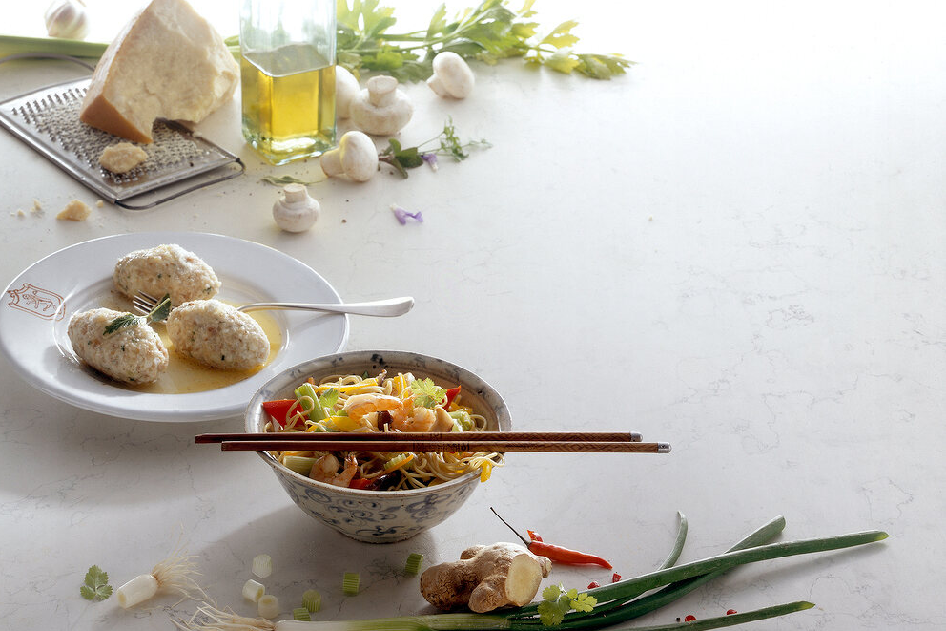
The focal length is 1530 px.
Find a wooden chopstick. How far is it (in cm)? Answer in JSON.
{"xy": [435, 445], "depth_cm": 79.8}
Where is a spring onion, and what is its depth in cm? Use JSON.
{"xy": [529, 620], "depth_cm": 80.7}
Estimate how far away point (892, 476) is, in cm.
93.7
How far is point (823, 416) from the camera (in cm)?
98.2
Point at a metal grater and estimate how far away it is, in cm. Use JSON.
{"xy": [88, 142], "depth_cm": 121.4}
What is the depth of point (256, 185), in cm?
120.0
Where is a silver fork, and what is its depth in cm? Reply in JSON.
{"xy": [328, 307], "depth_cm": 99.7}
